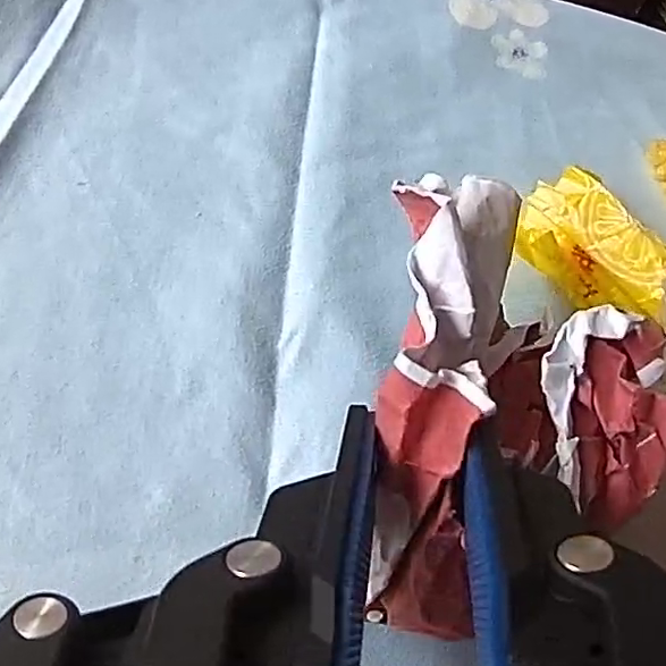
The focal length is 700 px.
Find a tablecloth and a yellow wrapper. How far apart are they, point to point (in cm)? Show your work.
Tablecloth: at (30, 219), depth ≈ 16.1 cm
Yellow wrapper: at (591, 242), depth ≈ 18.4 cm
Gap in the image plane ≈ 14.7 cm
Depth gap = 18.4 − 16.1 = 2.3 cm
Total distance = √(gap in the image plane² + depth gap²) = √(14.7² + 2.3²) = 14.9 cm
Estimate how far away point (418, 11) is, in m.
0.249
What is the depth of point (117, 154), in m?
0.181
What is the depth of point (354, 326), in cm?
16.9
